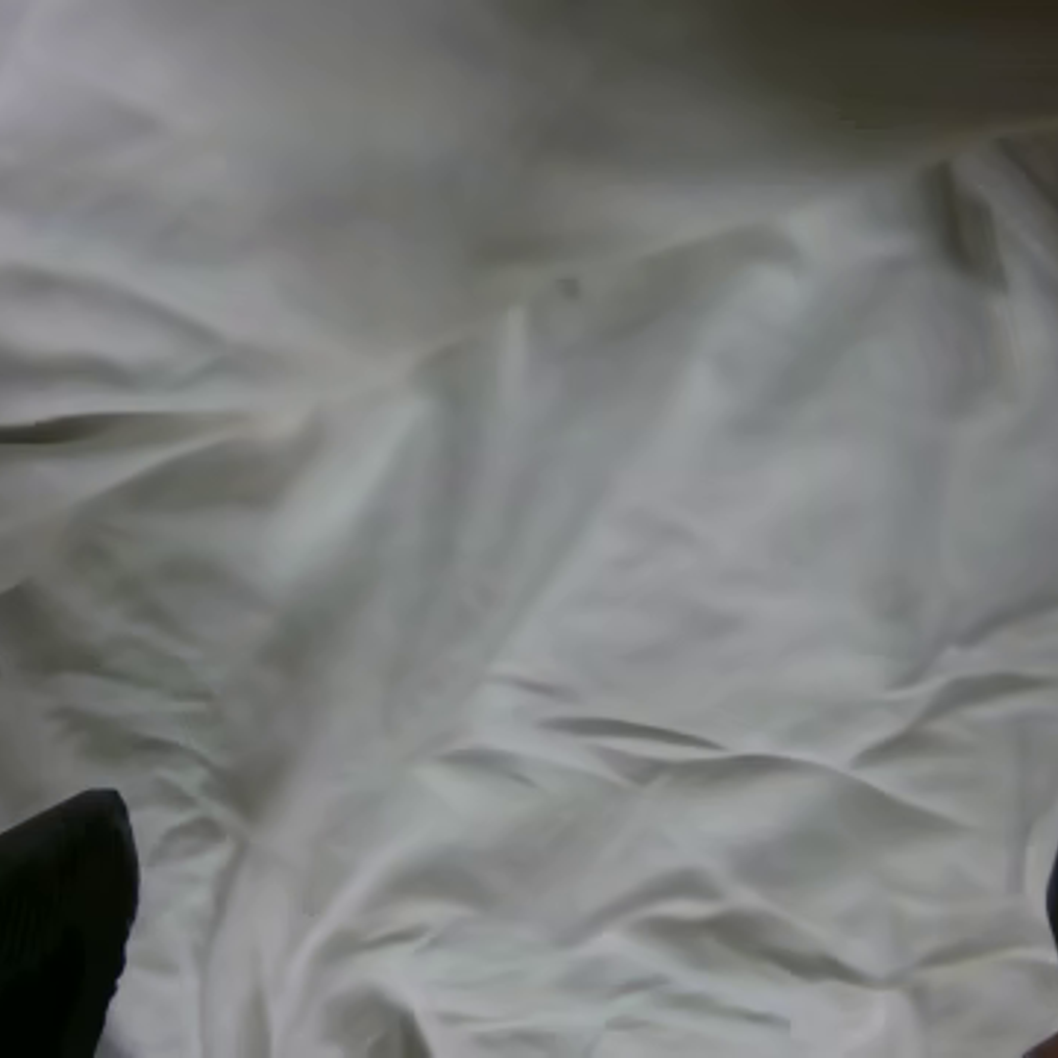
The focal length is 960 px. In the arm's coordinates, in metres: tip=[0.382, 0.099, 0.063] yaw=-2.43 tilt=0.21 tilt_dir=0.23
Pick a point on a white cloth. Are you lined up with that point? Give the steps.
White cloth: at (598, 533)
Spot straight below the gripper: (676, 587)
Error right in the picture ~ -0.014 m
Error up in the picture ~ 0.010 m
Picture right, in the arm's axes = (cos(yaw), sin(yaw)) = (cos(-2.43), sin(-2.43)) = (-0.757, -0.653)
Picture up, in the arm's axes = (-sin(yaw), cos(yaw)) = (0.653, -0.757)
Move = error right * picture right + error up * picture up = -0.014 * (-0.757, -0.653) + 0.010 * (0.653, -0.757) = (0.017, 0.002) m
New position = tip + move = (0.382, 0.099) + (0.017, 0.002) = (0.399, 0.101) m
Length of the move = sqrt(0.017**2 + 0.002**2) = 0.017 m
Lined up (within 0.02 m)? 0.017 < 0.02, so yes
